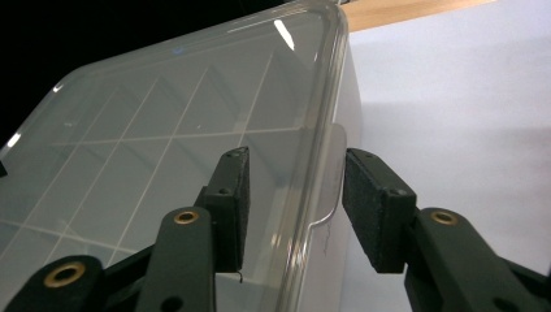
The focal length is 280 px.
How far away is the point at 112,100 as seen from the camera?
26.4cm

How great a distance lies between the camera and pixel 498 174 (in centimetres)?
15.3

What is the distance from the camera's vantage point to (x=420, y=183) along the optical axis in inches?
6.59

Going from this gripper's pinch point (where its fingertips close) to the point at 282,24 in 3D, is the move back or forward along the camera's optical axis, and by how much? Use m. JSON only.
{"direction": "forward", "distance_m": 0.072}

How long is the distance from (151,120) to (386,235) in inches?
8.01

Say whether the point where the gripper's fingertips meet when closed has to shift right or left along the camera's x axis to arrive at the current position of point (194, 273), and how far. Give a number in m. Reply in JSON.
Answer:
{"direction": "left", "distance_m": 0.024}

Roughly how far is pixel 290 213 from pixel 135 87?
22.7 centimetres

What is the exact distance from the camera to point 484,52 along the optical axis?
19.9cm

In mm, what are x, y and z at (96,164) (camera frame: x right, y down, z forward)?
(-141, 7, 223)

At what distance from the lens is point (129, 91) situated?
257mm

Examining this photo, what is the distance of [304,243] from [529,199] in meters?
0.13

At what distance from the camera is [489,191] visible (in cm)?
15.1

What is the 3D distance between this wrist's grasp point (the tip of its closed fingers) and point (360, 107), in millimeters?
111

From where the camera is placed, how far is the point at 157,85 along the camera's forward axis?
239 mm

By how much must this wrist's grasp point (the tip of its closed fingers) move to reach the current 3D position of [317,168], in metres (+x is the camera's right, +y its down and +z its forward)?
(0.005, -0.003, -0.021)

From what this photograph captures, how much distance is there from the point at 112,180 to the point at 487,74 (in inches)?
10.70

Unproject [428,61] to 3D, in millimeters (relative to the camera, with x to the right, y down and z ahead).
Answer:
(118, -72, 215)

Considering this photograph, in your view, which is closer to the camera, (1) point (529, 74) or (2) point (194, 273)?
(2) point (194, 273)

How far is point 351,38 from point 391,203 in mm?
238

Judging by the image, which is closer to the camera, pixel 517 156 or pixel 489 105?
pixel 517 156

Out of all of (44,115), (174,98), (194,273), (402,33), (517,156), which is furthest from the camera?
(44,115)

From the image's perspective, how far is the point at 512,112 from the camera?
16.8cm

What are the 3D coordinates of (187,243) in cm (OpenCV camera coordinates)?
(-1.8, 1.9, 6.0)

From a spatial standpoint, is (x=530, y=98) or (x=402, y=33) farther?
(x=402, y=33)

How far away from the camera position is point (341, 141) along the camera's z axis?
0.10m

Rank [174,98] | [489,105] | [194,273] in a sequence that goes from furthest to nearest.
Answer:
1. [174,98]
2. [489,105]
3. [194,273]

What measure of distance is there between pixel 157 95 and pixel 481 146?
0.23 metres
